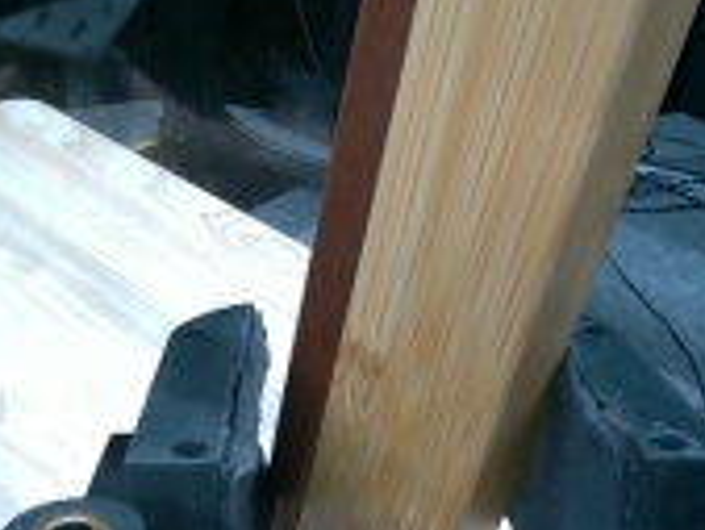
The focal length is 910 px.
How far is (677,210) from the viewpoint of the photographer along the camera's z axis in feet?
5.97

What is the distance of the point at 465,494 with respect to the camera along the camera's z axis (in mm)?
85

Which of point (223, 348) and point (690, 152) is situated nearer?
point (223, 348)

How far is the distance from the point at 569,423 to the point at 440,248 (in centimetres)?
2.0

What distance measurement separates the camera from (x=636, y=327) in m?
1.51

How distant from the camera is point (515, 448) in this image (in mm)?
86

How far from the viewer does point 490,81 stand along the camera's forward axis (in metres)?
0.08

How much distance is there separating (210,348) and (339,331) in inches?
0.52

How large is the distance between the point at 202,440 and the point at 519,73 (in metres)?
0.04

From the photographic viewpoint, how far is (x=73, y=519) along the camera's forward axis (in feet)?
0.22

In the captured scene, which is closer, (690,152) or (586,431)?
(586,431)

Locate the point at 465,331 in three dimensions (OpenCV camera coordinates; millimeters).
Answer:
(10, 6, 81)

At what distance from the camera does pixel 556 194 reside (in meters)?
0.07

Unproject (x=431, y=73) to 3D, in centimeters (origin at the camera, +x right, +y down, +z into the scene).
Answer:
(0.7, -1.6, 7.8)

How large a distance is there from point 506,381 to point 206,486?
28 mm

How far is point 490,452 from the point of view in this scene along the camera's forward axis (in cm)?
8.4

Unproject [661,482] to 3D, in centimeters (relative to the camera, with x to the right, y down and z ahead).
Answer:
(2.4, 1.7, 7.1)

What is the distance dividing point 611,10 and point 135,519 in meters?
0.05

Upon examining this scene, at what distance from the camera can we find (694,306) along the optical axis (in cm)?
156.3
